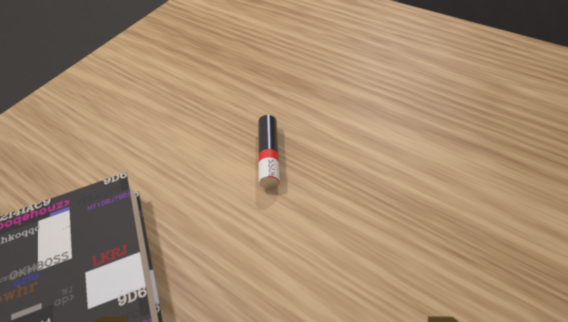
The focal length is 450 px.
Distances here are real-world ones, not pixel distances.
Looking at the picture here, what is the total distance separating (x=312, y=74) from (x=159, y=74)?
0.10 m

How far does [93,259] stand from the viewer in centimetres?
19.5

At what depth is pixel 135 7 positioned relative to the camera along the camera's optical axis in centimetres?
168.8

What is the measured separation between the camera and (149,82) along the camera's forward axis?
0.979 ft

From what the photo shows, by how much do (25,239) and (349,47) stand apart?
214mm

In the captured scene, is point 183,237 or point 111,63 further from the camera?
point 111,63

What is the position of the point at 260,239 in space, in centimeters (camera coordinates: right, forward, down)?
(-1.1, 21.1, 3.6)

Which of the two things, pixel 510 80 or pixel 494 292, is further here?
pixel 510 80

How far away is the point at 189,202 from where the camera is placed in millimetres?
230

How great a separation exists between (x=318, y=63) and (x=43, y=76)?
1.45 metres

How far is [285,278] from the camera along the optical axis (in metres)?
0.20

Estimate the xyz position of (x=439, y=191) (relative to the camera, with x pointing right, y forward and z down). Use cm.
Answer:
(7.4, 21.5, 1.5)

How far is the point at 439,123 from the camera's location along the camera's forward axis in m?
0.24

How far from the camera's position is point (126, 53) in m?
0.32

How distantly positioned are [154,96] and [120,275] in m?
0.13

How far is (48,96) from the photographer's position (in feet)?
0.99

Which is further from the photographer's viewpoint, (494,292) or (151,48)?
(151,48)
